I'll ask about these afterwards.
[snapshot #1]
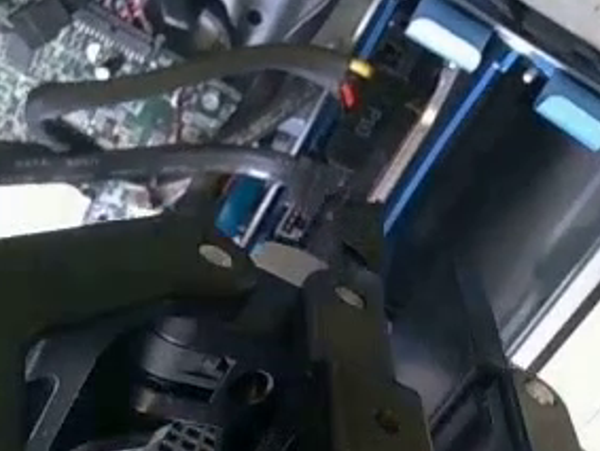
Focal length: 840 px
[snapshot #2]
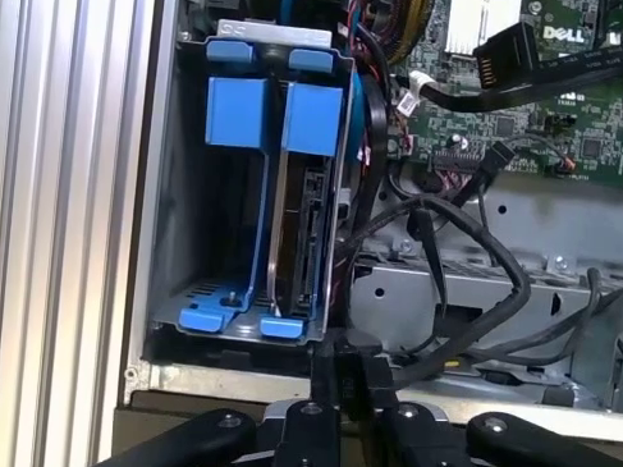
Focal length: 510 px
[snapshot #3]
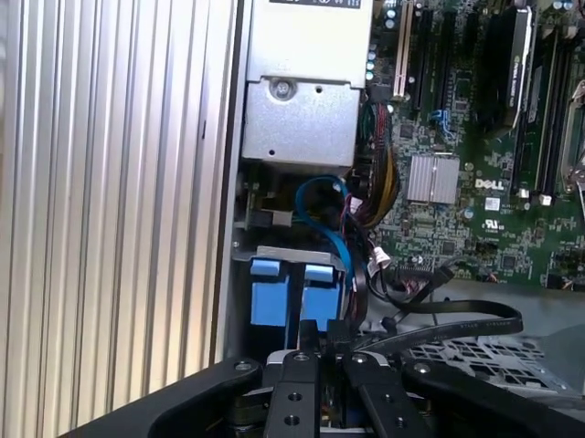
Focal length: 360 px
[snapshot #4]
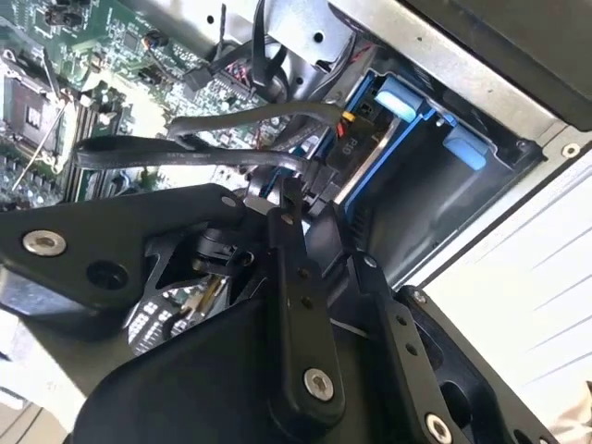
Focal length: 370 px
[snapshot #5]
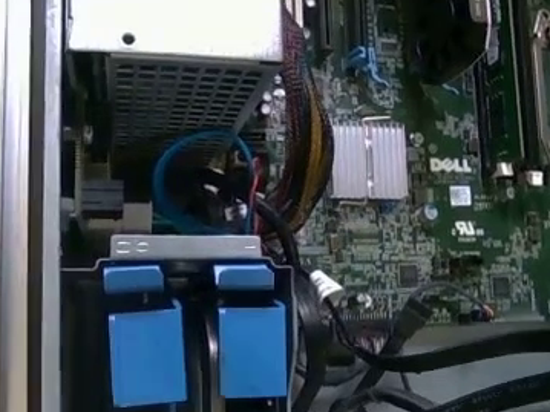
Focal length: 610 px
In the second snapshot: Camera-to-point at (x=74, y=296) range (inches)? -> 14.0 inches.
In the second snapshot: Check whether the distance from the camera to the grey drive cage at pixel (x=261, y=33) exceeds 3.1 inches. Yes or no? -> Yes.
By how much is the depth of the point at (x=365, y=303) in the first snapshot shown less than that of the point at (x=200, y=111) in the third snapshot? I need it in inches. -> 9.9 inches.
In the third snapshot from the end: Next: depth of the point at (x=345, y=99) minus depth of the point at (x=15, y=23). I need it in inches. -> -7.0 inches.
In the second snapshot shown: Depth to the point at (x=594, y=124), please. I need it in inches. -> 12.8 inches.
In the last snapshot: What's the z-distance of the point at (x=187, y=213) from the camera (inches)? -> 9.6 inches.
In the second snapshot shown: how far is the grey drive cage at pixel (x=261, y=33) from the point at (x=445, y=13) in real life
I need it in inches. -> 7.0 inches.
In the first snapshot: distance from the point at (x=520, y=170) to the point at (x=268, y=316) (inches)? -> 7.0 inches.
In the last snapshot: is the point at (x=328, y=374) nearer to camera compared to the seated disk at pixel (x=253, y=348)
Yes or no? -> No.
